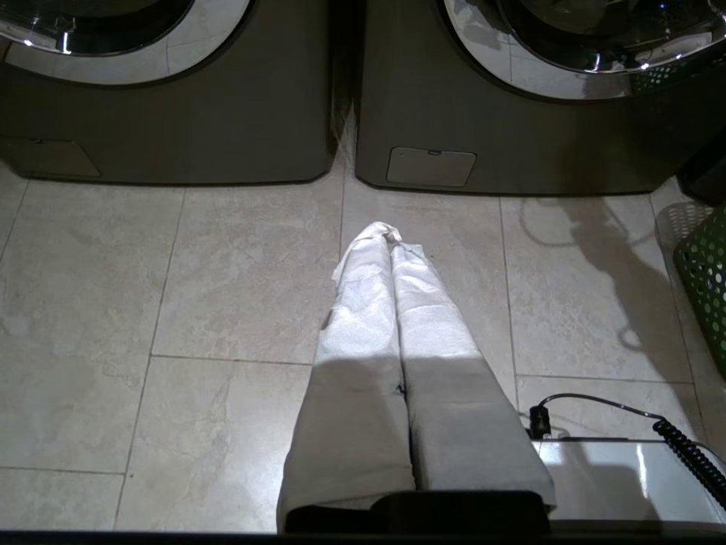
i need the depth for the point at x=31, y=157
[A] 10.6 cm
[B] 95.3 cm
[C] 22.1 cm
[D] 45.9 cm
B
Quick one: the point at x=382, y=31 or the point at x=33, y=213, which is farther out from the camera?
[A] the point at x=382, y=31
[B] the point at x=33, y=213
B
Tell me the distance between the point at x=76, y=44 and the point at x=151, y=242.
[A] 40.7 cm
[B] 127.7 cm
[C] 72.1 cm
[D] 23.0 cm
A
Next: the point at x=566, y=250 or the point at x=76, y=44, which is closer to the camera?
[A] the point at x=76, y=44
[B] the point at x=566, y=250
A
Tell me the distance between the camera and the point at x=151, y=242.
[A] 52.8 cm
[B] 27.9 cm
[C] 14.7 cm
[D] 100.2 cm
D
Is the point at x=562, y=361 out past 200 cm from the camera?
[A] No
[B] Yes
A
